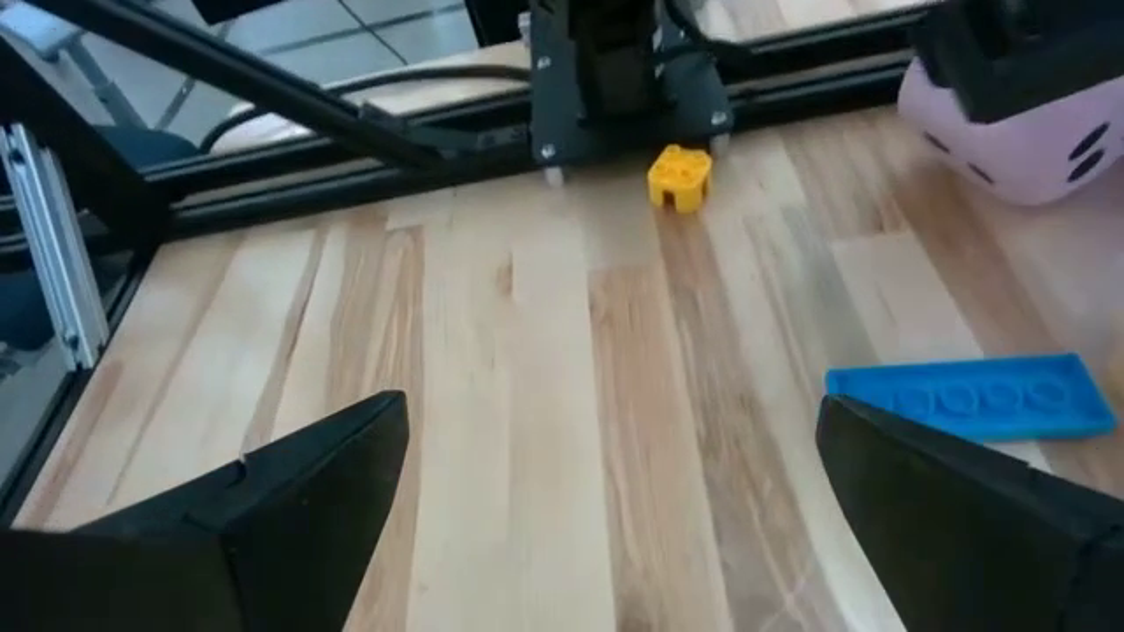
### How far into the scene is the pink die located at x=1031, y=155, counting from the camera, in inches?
About 10.7 in

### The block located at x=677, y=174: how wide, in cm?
About 3.6 cm

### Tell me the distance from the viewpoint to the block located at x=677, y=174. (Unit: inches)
About 13.1 in

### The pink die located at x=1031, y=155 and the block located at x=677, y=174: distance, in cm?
About 17.0 cm

